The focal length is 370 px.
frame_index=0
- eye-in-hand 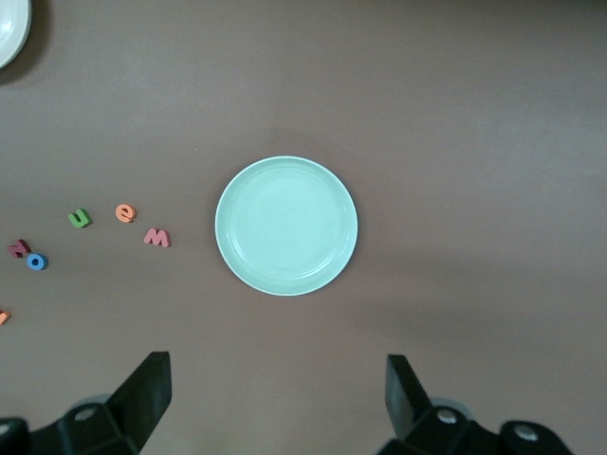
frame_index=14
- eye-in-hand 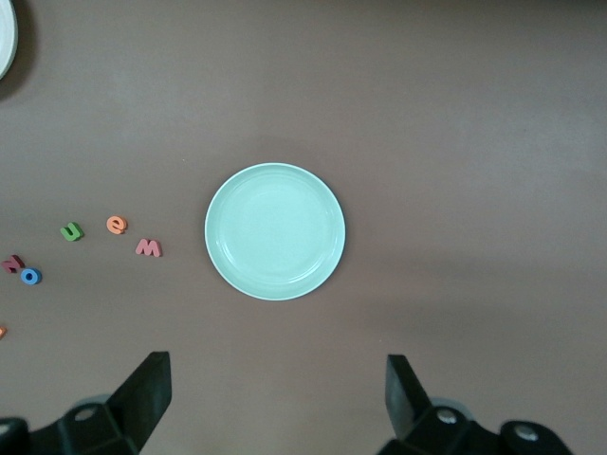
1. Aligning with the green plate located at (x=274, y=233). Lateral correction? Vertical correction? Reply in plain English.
To point right at the green plate located at (x=274, y=233), I need to shift 32 millimetres left and 10 millimetres up.
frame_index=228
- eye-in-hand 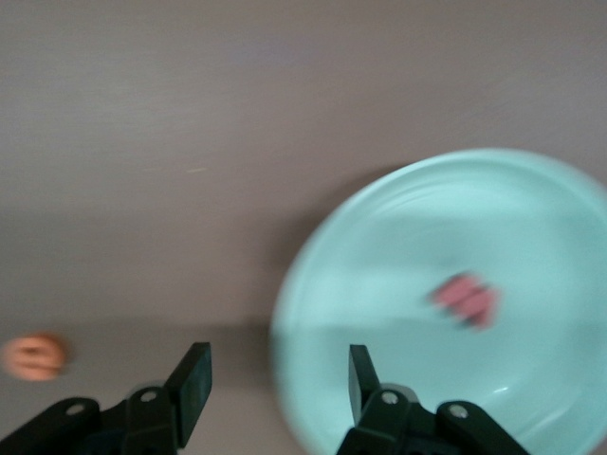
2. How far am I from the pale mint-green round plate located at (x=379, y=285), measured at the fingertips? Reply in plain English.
The pale mint-green round plate located at (x=379, y=285) lies roughly 72 millimetres from the fingertips.
